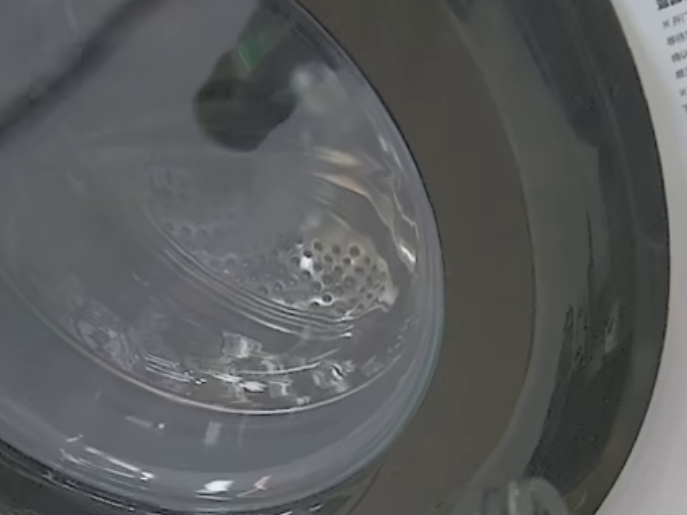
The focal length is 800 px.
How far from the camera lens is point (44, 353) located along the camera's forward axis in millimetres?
469

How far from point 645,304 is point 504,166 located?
0.081 metres

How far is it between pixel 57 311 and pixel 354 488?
186 millimetres

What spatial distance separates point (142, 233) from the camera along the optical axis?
0.438 metres

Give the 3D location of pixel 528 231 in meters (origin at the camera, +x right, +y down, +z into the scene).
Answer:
(0.075, -0.012, 0.326)

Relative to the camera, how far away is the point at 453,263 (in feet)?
1.139

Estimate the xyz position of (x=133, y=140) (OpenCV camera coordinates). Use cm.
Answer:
(-9.5, -5.2, 41.7)

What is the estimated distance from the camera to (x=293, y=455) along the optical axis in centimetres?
43.3

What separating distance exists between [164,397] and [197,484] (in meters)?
0.052

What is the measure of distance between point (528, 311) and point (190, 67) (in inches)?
7.03

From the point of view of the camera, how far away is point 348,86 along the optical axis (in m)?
0.354

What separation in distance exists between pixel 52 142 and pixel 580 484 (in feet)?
0.991

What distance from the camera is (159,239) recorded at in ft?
1.430

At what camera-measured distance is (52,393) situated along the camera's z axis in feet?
1.553

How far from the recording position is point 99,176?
432 mm

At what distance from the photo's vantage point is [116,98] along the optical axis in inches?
15.96

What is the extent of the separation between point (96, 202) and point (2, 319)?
89 mm

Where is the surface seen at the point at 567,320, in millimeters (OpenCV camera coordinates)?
(96, 25, 335)
